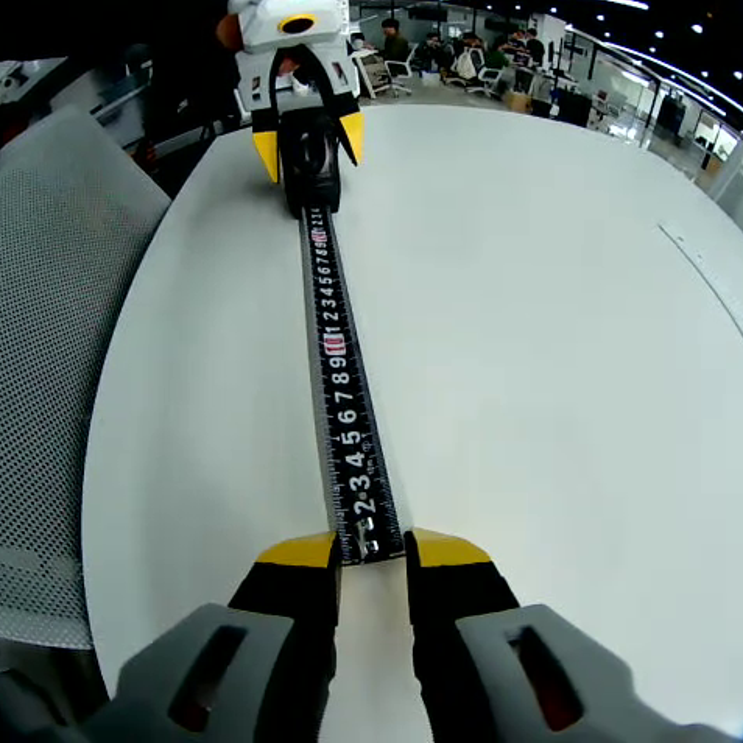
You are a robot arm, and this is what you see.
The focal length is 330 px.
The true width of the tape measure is twenty-four millimetres.
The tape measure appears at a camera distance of one hundred seventeen millimetres.
